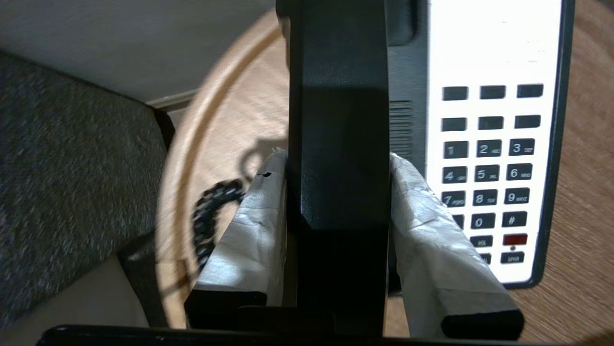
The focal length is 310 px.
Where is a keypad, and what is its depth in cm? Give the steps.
Pixel: (454, 173)
Opposite edges: (442, 174), (466, 174)
Size in pixels = 466 - 442 = 24 px
Physical size ≈ 1.4 cm
Distance = focal length × physical size / size in pixels = 310 × 1.4 / 24 = 18.1 cm
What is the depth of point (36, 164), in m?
0.331
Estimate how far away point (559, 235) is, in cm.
23.7
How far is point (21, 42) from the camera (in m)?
0.320
